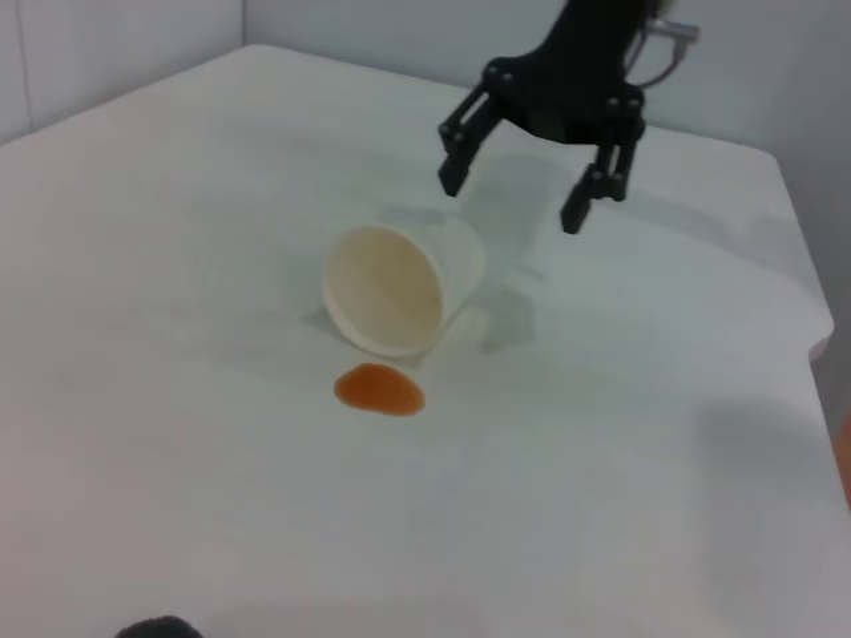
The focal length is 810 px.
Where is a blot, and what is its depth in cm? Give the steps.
Position in the image: (379, 390)
Endpoints: (336, 380), (425, 397)
Apparent size = sqrt((425 - 336)^2 + (397 - 380)^2) = 91 px
Real size: about 4.5 cm
Distance = focal length * real size / apparent size = 810 * 4.5 / 91 = 40.1 cm
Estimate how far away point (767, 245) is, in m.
0.635
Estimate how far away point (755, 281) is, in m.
0.575
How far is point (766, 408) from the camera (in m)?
0.440
